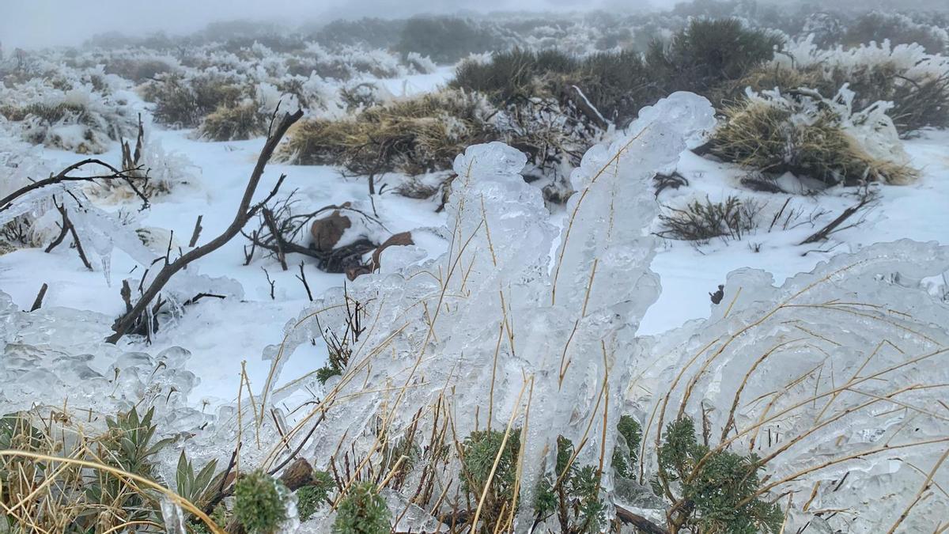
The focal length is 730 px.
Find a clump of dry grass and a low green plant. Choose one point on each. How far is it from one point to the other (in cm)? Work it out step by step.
Clump of dry grass: at (395, 136), depth ≈ 390.0 cm
Low green plant: at (711, 486), depth ≈ 76.3 cm
Gap in the image plane ≈ 114.7 cm
Depth gap = 390.0 - 76.3 = 313.7 cm
Distance = √(gap in the image plane² + depth gap²) = √(114.7² + 313.7²) = 334.0 cm
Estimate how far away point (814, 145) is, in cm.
314.7
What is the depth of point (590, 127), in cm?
379.7
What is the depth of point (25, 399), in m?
0.939
